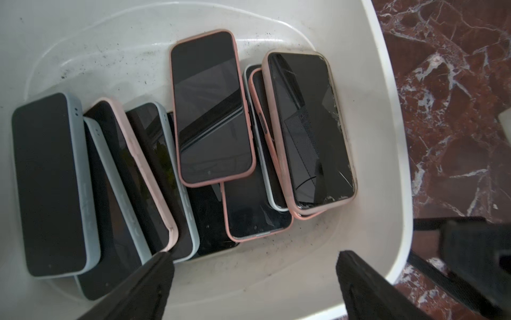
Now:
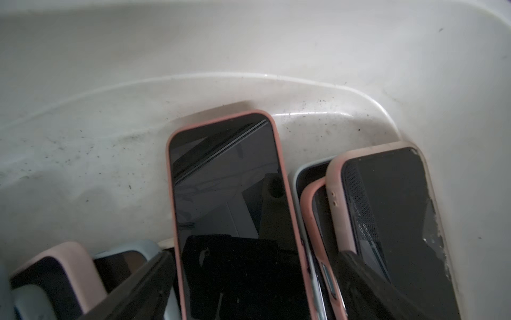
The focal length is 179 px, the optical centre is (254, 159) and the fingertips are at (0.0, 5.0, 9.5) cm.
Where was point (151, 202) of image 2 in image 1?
[158, 93]
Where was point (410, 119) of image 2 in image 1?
[319, 40]
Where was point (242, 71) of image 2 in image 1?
[214, 2]
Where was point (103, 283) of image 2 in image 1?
[130, 125]
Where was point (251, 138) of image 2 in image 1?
[219, 46]
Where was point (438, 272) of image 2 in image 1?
[332, 125]
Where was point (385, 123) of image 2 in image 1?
[308, 48]
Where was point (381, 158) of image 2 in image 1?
[296, 56]
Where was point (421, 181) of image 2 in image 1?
[325, 75]
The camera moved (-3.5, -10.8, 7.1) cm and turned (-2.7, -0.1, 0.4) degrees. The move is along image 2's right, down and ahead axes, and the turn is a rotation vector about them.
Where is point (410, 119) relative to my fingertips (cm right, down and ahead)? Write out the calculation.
Same point in image 1: (319, 40)
Lens distortion: small, but non-square pixels can throw off triangulation
Depth ≈ 12.2 cm
Right of the camera = (x - centre x) × depth / focal length = (410 - 254) × 12.2 / 179 = 10.6 cm
Down from the camera = (y - centre y) × depth / focal length = (119 - 159) × 12.2 / 179 = -2.7 cm
Offset = (right, down, depth) - fingertips = (10.6, -2.7, 12.2) - (0.0, 5.0, 9.5) = (10.6, -7.7, 2.7) cm
Is that point where the fingertips would close? no
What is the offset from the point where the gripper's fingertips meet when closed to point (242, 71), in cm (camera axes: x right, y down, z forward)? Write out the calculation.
Same point in image 1: (214, 2)
Lens distortion: small, but non-square pixels can throw off triangulation
Depth ≈ 9.9 cm
Right of the camera ≈ -0.7 cm
Down from the camera ≈ -4.6 cm
Offset = (right, down, depth) - fingertips = (-0.7, -4.6, 9.9) - (0.0, 5.0, 9.5) = (-0.7, -9.6, 0.4) cm
Is that point where the fingertips would close? no
